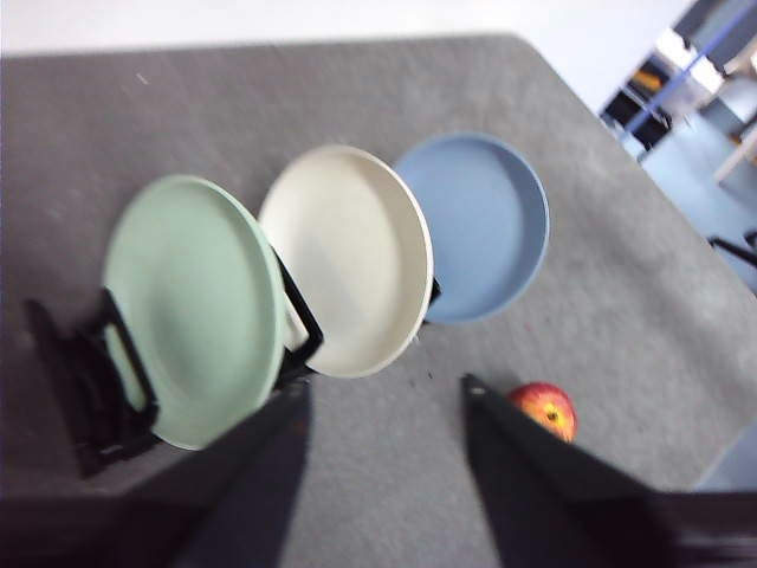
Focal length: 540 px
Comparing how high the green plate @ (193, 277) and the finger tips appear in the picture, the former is higher.
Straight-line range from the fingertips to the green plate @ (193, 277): 0.334 meters.
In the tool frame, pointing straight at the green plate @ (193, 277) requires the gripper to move down.
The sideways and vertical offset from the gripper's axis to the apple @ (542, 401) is 0.151 meters right and 0.218 meters down.
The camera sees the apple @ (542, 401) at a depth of 0.523 meters.
